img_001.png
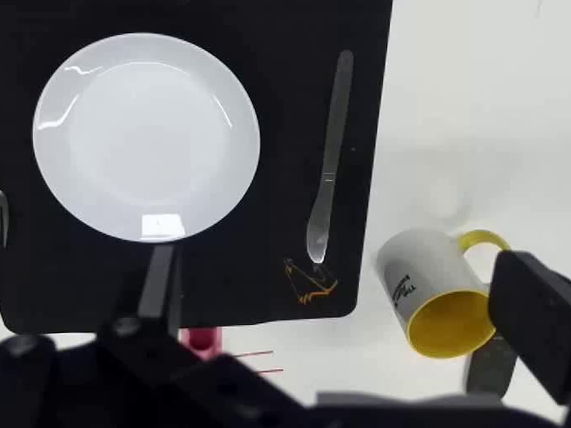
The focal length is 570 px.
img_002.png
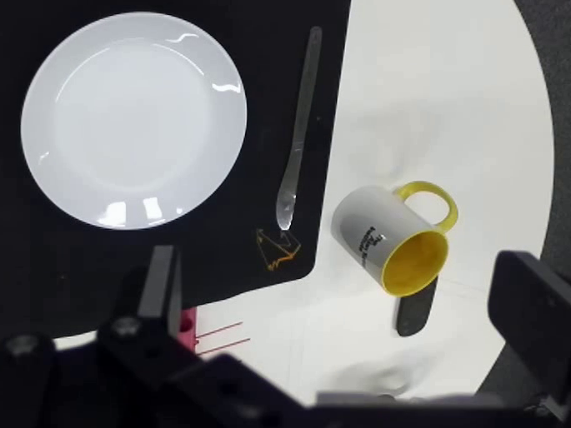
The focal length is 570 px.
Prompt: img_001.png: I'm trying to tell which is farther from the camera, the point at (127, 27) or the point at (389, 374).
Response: It's the point at (389, 374).

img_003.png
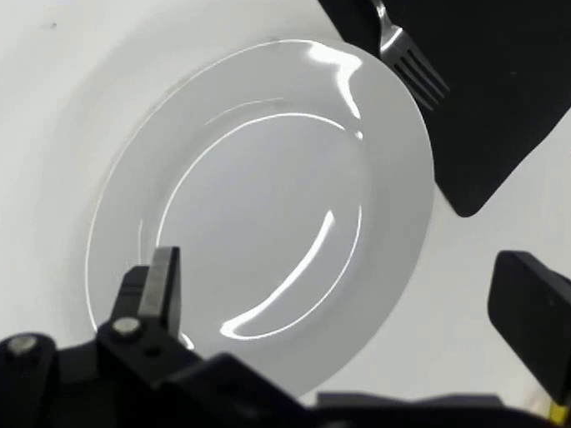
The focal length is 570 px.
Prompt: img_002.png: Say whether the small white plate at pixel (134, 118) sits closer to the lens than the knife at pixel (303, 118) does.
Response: yep

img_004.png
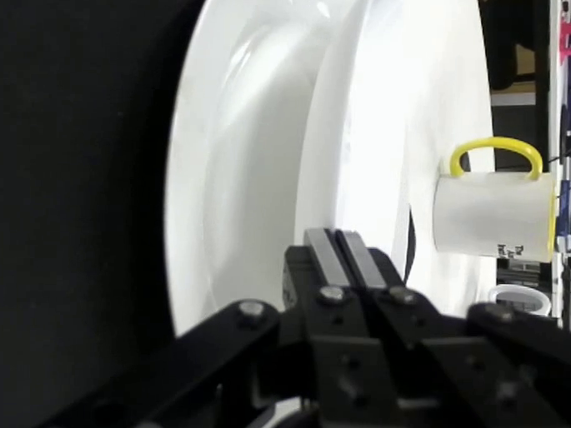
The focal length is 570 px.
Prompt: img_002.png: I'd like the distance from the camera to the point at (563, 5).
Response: 169.3 cm, roughly.

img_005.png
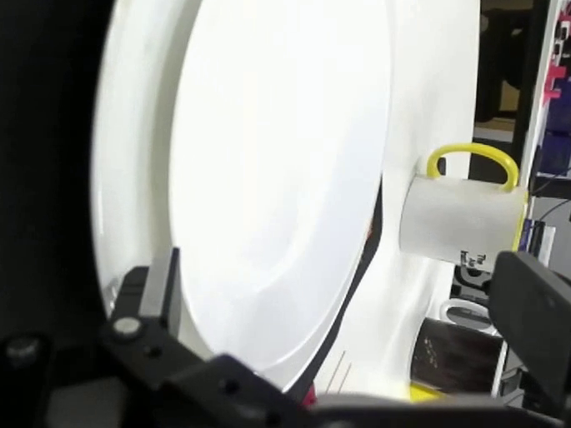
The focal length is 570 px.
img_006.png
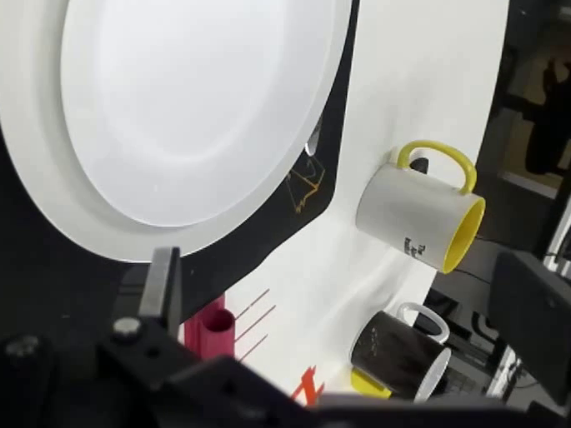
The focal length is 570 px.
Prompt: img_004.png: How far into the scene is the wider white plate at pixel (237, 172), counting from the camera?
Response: Estimated at 22.9 cm.

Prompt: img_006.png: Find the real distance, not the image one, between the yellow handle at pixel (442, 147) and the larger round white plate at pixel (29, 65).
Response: 42.5 cm or so.

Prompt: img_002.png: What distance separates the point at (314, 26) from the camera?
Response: It's about 50.8 cm away.

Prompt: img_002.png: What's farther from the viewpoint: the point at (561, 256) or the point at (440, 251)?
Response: My answer is the point at (561, 256).

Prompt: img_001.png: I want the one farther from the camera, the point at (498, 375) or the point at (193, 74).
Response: The point at (498, 375) is further away.

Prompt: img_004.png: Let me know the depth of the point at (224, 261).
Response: It's about 22.2 cm away.

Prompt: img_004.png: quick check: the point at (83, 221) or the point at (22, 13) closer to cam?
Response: The nearer one is the point at (22, 13).

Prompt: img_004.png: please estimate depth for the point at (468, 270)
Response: It's roughly 74.7 cm from the lens.

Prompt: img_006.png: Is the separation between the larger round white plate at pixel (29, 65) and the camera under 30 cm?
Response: yep

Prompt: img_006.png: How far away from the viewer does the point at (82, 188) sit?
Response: Approximately 26.5 cm.

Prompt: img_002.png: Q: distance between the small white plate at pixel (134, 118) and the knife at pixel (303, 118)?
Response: Somewhere around 16.8 cm.

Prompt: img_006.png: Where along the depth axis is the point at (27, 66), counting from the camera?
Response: Depth: 21.5 cm.

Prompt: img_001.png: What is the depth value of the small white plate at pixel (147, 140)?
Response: About 47.9 cm from the camera.

